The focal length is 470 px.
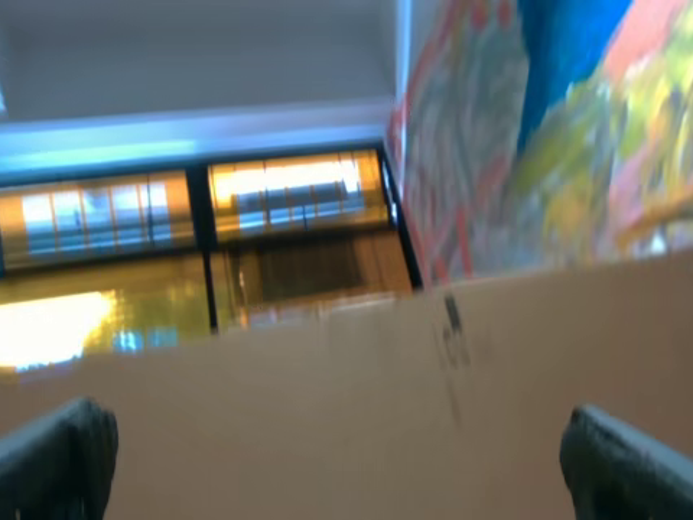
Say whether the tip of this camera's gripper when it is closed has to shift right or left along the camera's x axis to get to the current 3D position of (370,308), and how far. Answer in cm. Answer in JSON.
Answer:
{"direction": "right", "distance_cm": 4.5}

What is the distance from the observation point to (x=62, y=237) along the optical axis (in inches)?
92.70

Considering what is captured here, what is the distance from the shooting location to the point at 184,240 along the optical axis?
8.026 ft

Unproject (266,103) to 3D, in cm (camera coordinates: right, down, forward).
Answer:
(-40.3, -78.3, 233.5)

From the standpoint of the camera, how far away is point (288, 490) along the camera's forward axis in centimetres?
72.7

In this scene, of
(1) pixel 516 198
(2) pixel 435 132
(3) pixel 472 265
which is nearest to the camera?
(1) pixel 516 198

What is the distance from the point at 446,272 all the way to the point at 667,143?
3.918 ft

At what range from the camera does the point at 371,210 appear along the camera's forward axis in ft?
8.72

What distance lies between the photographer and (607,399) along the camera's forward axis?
850 mm

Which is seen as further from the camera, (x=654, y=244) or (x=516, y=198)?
(x=516, y=198)

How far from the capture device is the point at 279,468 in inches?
28.93

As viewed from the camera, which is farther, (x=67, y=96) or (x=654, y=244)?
(x=67, y=96)

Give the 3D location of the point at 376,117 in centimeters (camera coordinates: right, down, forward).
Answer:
(15.8, -77.3, 256.0)

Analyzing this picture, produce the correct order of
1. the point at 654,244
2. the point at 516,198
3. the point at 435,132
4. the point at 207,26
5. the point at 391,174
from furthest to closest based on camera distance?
the point at 391,174
the point at 207,26
the point at 435,132
the point at 516,198
the point at 654,244

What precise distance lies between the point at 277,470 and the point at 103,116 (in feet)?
6.71

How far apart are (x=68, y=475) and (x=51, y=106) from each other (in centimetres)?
257.3

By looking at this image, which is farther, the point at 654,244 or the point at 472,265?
the point at 472,265

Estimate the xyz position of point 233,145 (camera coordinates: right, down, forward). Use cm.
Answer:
(-61.8, -62.3, 253.4)

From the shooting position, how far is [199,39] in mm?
2371

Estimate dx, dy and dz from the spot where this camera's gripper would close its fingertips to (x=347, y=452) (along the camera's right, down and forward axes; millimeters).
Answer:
(4, 278, 661)

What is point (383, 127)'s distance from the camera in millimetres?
2659

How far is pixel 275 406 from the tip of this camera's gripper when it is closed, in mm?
708

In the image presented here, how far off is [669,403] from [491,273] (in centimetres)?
102.3

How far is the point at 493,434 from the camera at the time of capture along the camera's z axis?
0.80 metres

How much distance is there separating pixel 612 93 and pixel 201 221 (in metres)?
1.95

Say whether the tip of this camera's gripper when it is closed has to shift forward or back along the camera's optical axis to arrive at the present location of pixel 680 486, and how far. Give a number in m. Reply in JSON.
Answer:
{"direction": "back", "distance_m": 0.029}

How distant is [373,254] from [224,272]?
801 mm
